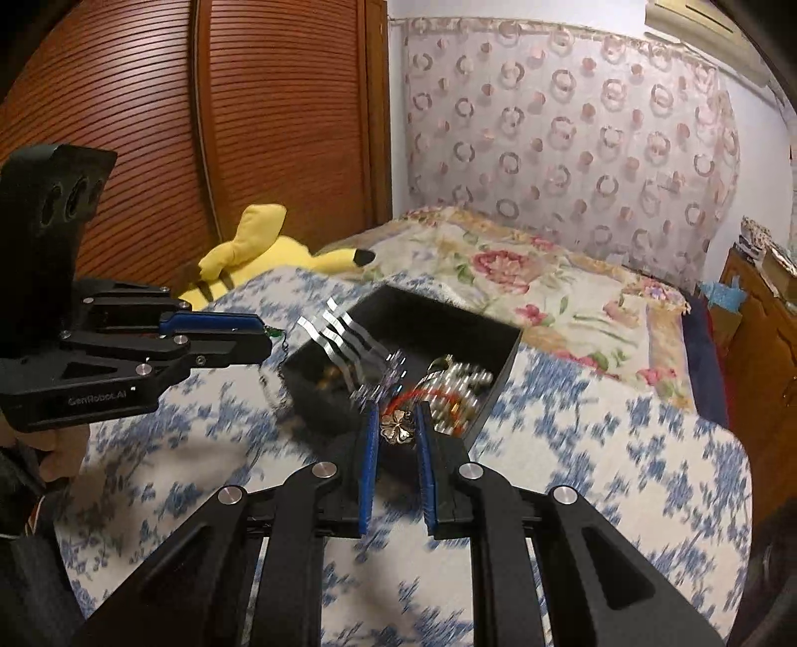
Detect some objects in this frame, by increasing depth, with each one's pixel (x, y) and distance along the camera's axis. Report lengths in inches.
1. silver hair comb: [369, 372]; 9.0 in
2. black storage box: [426, 329]; 10.6 in
3. yellow plush toy: [257, 247]; 24.9 in
4. floral bedspread: [620, 323]; 30.1 in

